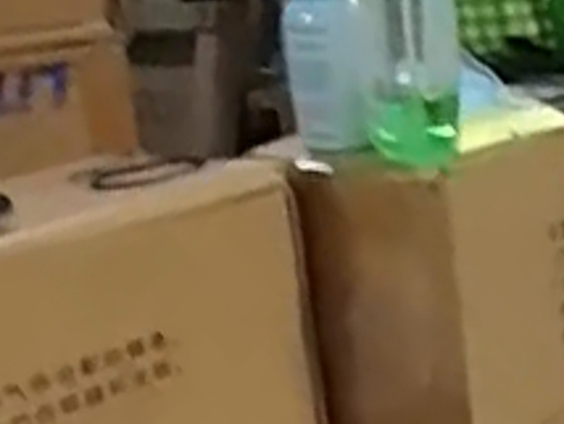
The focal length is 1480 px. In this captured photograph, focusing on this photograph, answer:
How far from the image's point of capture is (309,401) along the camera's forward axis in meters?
0.600

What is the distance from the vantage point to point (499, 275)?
0.572 metres

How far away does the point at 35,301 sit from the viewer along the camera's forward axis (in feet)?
1.691

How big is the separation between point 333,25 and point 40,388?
0.634ft

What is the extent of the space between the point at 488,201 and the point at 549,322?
70 millimetres

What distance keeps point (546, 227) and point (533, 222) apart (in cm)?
1.0

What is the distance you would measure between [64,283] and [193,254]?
55mm

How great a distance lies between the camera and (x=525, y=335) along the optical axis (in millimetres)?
591

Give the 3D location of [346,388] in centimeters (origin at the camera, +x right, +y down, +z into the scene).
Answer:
(2.6, 7.2, 60.2)

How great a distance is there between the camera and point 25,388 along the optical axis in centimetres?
51.4

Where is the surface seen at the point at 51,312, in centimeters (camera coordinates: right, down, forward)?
(-8.0, 3.5, 51.9)

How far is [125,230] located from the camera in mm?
538

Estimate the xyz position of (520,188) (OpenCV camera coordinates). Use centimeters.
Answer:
(9.6, -1.0, 58.9)

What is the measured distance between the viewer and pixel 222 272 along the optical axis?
56.4 cm

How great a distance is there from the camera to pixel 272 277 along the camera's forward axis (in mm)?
581

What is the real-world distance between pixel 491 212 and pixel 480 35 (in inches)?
5.25

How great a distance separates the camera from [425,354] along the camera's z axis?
0.560 metres
